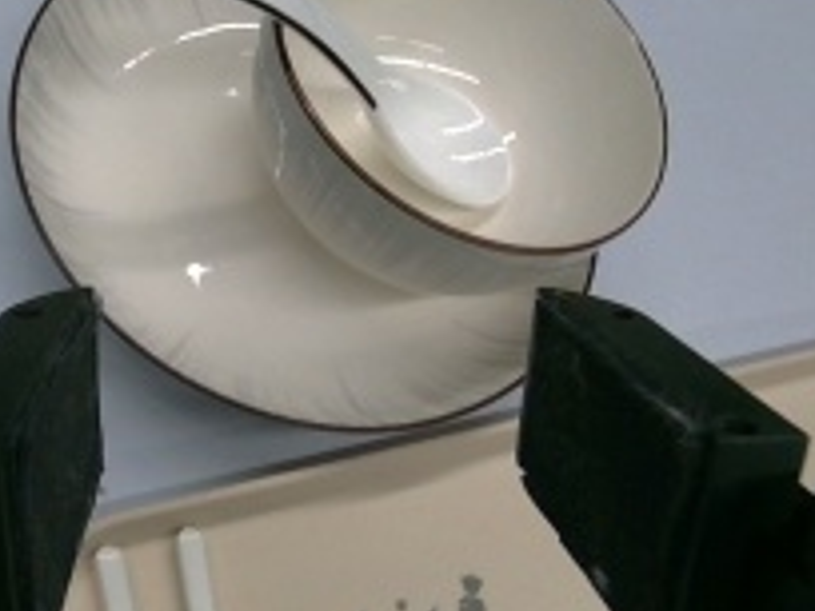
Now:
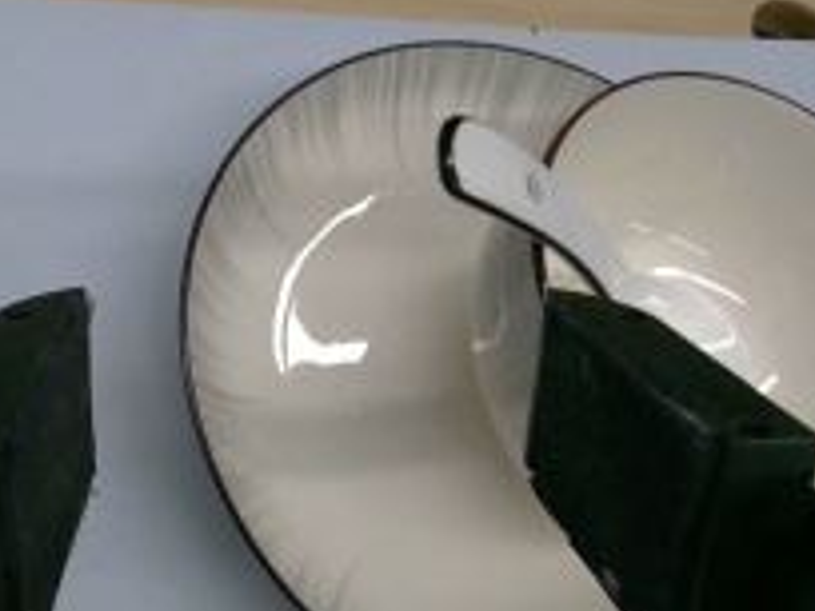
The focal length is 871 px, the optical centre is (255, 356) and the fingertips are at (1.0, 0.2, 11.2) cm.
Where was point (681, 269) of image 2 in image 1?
[420, 61]
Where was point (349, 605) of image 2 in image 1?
[186, 356]
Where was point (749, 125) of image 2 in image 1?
out of view
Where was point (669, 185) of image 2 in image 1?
out of view
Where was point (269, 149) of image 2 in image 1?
[78, 6]
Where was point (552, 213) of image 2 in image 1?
out of view
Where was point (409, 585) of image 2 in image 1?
[239, 345]
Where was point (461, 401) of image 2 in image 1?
[266, 204]
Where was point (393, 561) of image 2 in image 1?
[224, 329]
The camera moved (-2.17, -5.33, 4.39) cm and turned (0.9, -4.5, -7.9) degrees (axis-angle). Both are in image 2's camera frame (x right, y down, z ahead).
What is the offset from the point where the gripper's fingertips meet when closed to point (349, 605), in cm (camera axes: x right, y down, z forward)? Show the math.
In image 1: (186, 356)
Lens distortion: small
Without the rotation = (186, 356) rotated by (-0.9, 4.5, 7.9) degrees = (254, 365)
Parallax in y = 365 − 605 = -240 px
Pixels from centre = 365 − 356 = 9 px
Depth = (focal length × move down − pixels from centre × move ahead) ÷ parallax = (871 × (-5.33) − 9 × 4.39) ÷ (-240) = (-4642.43 − 39.51) ÷ (-240) = -4681.94 ÷ (-240) = 19.5 cm
Right of the camera = (x − centre x) × depth ÷ focal length = (349 − 255) × 19.5 ÷ 871 = 2.1 cm
Down from the camera = (y − centre y) × depth ÷ focal length = (605 − 356) × 19.5 ÷ 871 = 5.6 cm
From the fingertips = (right, down, depth) − fingertips = (2.1, 5.6, 19.5) − (1.0, 0.2, 11.2) = (1.1, 5.4, 8.3) cm
Between the fingers? no
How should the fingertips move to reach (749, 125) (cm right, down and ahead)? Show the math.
In image 1: out of view, so can't triangulate
Estimated depth ≈ 20.2 cm
Right of the camera = (x − centre x) × depth ÷ focal length = (749 − 255) × 20.2 ÷ 871 = 11.5 cm
Down from the camera = (y − centre y) × depth ÷ focal length = (125 − 356) × 20.2 ÷ 871 = -5.4 cm
From the fingertips = (right, down, depth) − fingertips = (11.5, -5.4, 20.2) − (1.0, 0.2, 11.2) = (10.5, -5.6, 9.0) cm
Between the fingers? no
